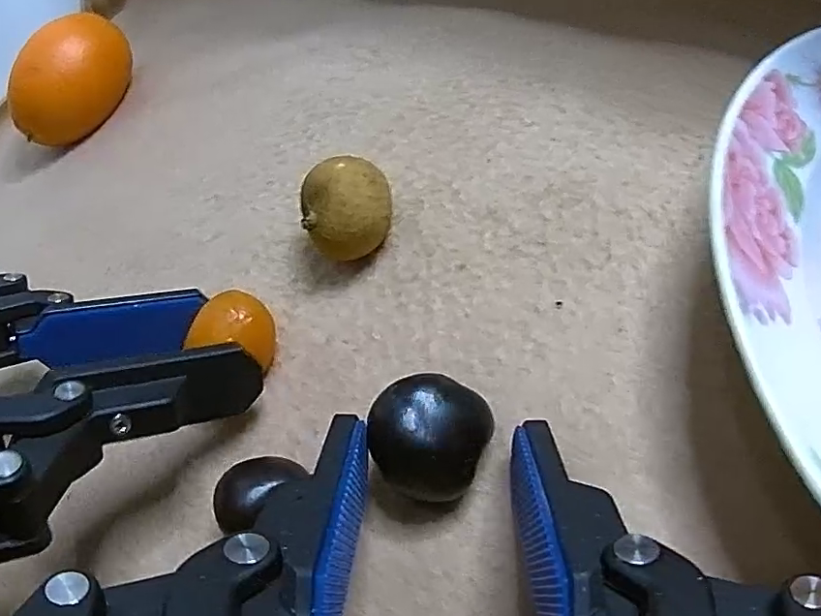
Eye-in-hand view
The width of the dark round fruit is 2.5 centimetres.
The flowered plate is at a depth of 11.5 centimetres.
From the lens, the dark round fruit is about 11.3 centimetres away.
